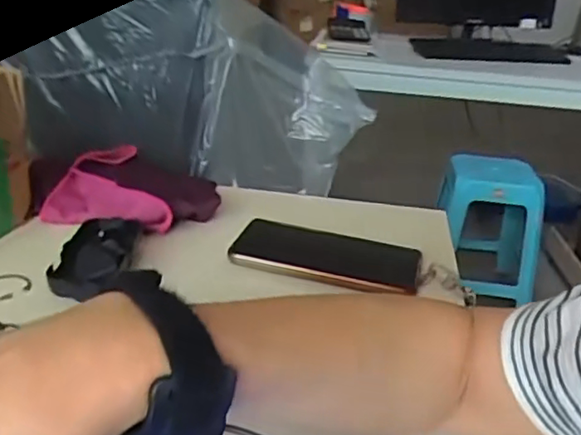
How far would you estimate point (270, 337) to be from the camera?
26.0cm

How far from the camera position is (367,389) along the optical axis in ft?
0.956

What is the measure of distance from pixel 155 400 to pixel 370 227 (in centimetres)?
51.4

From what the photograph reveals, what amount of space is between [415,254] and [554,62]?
156.9 cm

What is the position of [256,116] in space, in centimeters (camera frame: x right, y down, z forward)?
(-4.8, -14.4, 86.4)

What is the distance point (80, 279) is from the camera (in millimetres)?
449

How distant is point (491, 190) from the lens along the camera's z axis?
5.954 ft

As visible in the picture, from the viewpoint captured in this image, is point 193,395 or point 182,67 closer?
point 193,395

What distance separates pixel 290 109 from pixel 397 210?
25.6cm

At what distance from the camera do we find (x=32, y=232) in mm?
568

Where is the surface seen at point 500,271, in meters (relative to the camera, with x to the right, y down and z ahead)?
(0.799, 0.207, 2.314)

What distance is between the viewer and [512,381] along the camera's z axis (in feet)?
0.947

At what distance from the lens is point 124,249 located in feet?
1.652

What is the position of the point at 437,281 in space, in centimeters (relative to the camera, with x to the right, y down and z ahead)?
(12.6, 5.5, 51.8)

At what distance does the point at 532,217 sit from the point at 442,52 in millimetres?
563

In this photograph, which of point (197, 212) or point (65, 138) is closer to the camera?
point (197, 212)

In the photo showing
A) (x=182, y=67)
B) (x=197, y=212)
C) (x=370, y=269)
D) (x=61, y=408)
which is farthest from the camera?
(x=182, y=67)

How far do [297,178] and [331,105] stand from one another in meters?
0.135

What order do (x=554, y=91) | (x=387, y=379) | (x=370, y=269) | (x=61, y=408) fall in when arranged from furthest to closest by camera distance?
1. (x=554, y=91)
2. (x=370, y=269)
3. (x=387, y=379)
4. (x=61, y=408)

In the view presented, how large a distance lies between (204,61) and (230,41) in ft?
0.143

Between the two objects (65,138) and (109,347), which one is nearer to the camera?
(109,347)

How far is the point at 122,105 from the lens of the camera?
84.0 cm

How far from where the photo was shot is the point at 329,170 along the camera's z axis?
902 mm
